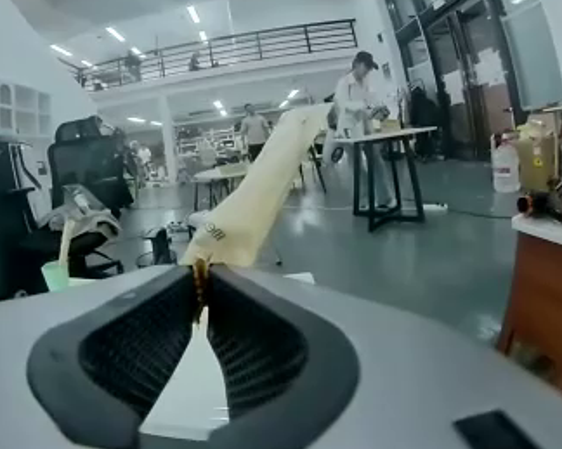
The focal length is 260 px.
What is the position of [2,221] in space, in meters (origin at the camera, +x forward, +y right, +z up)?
(0.972, -1.491, -0.113)

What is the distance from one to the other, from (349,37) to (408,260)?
6.098 meters

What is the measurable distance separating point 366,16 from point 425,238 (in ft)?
18.047

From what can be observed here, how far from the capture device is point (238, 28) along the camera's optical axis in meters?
5.240

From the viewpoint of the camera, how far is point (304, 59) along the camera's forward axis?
552.3 cm

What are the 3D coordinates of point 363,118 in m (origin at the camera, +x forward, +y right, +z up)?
(2.062, 0.705, 0.815)

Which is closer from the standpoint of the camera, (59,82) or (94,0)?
(59,82)

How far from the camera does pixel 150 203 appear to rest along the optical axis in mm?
4104

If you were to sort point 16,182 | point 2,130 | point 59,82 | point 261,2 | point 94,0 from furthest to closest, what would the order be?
point 261,2, point 94,0, point 59,82, point 2,130, point 16,182

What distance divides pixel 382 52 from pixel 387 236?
4.754m

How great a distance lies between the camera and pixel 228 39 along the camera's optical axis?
5.239 meters

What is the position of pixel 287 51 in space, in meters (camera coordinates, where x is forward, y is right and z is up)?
(5.504, 0.352, 4.092)

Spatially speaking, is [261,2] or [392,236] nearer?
[392,236]

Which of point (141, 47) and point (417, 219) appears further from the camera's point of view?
point (141, 47)

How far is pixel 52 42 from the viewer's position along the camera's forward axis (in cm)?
409.8

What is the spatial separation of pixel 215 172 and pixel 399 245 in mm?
1388

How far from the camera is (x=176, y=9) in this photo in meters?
4.754

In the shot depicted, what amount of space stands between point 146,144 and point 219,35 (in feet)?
11.287

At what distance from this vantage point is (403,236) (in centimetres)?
209.2

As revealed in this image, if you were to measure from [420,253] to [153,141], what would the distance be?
235.10 inches

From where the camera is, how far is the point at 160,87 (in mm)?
5191

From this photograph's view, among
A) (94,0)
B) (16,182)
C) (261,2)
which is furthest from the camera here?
(261,2)

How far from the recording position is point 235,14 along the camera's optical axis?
16.739ft
